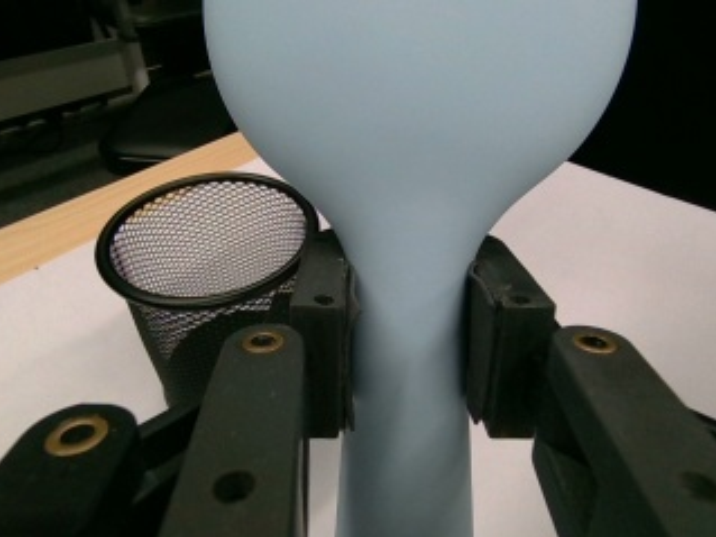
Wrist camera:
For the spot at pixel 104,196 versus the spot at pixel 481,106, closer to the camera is the spot at pixel 481,106.
